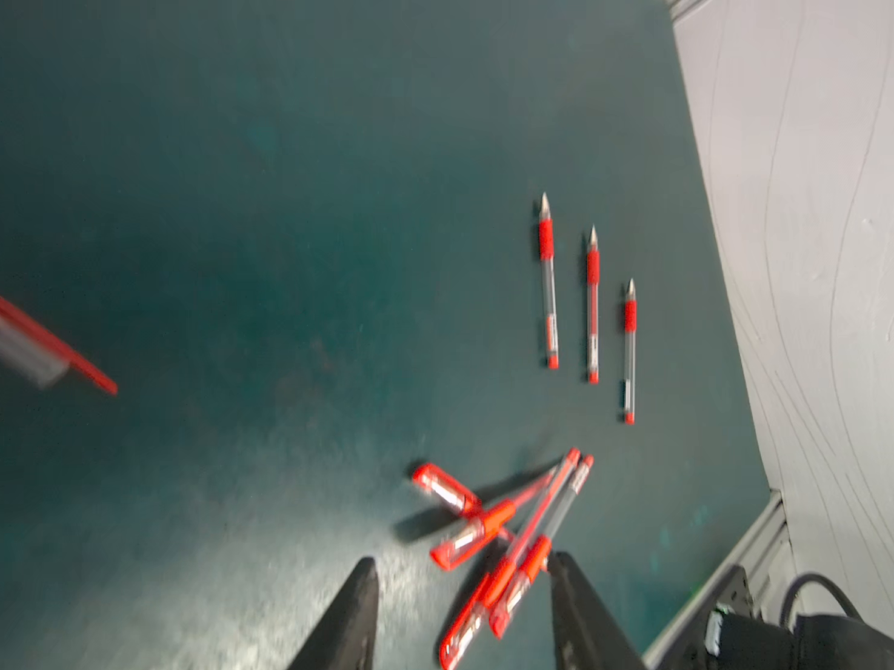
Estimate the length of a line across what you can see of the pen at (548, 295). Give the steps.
Actual span: about 13.7 cm
Opposite edges: (543, 194), (553, 369)
Span in the image = sqrt((553 - 543)^2 + (369 - 194)^2) = 175 px
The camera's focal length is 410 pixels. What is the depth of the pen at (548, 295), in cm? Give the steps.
Depth = focal length * actual span / span in the image = 410 * 13.7 / 175 = 32.1 cm
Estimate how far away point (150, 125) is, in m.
0.176
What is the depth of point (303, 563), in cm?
19.1
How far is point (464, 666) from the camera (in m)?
0.238
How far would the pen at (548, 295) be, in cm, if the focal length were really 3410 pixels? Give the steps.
Depth = focal length * actual span / span in the image = 3410 * 13.7 / 175 = 267.0 cm
